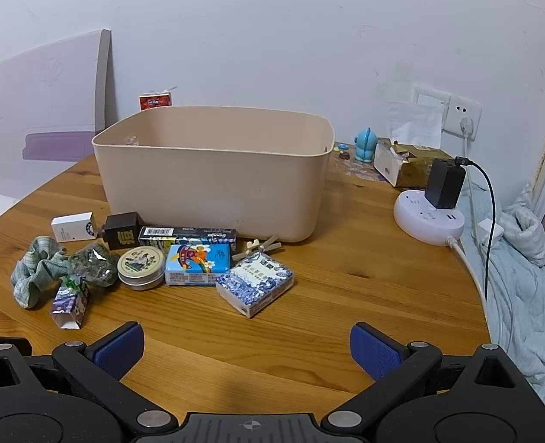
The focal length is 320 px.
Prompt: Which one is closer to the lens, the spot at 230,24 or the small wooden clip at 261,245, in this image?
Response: The small wooden clip at 261,245, by the look of it.

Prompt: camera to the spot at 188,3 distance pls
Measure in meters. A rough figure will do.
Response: Around 0.64 m.

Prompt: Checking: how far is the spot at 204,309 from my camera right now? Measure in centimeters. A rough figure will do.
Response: Estimated at 29 cm.

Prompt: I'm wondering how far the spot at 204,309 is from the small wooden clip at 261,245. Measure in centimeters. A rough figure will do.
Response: It comes to 10 cm.

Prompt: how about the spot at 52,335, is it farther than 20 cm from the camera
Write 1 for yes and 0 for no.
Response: 1

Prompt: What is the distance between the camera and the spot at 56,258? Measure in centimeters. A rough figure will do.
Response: I'd say 30 cm.

